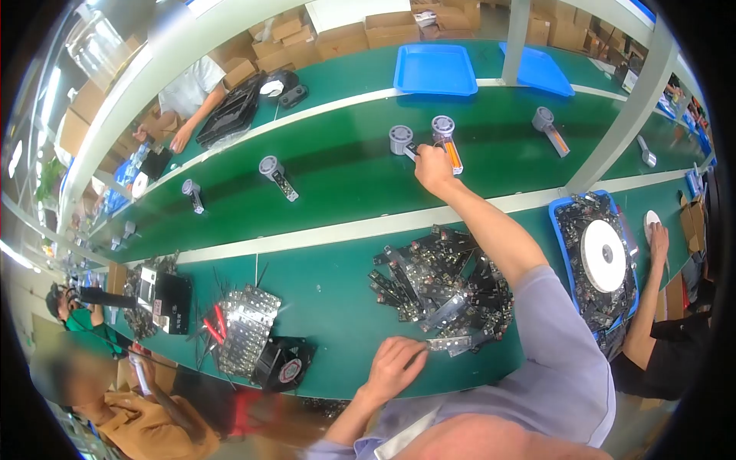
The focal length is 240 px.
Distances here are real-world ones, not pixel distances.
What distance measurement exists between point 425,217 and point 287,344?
37.6 cm

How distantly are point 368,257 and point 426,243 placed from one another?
12.3 cm

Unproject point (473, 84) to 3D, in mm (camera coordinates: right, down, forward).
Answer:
(346, -441, 584)

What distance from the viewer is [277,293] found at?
510 mm

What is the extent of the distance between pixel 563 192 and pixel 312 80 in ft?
3.473

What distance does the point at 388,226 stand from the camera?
0.500 m

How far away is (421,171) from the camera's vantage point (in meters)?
0.463

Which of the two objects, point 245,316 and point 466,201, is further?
point 245,316

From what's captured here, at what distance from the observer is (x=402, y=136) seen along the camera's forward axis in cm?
53.3

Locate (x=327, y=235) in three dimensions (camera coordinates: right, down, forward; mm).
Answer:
(-82, 24, 538)

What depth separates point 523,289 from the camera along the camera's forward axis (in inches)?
10.46

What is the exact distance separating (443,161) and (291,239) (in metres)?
0.392

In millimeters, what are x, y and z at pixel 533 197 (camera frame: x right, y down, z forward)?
(402, -66, 449)

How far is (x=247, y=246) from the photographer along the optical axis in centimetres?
57.9

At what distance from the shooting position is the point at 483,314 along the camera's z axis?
1.269 ft

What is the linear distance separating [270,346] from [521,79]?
1018 mm

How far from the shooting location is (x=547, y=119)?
467 mm

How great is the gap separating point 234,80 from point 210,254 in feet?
8.310

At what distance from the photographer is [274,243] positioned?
0.566 meters
